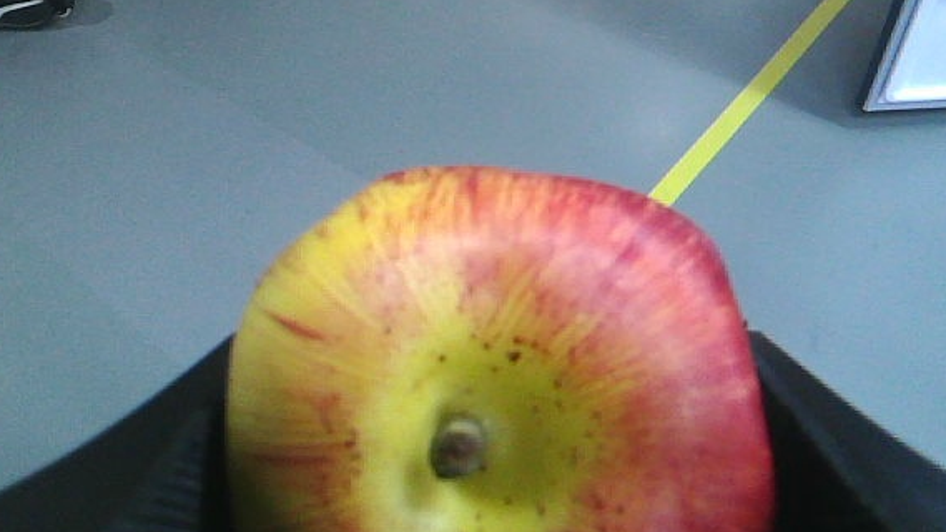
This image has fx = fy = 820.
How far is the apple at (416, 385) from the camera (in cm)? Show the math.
Physical size ≈ 6.2 cm
Endpoints: (230, 385), (757, 385)
Size in the image = 757 - 230 = 527 px
Depth = focal length × physical size / size in the image = 820 × 6.2 / 527 = 9.6 cm
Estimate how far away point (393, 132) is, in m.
1.89
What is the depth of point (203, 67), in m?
2.08
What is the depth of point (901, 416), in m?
1.36
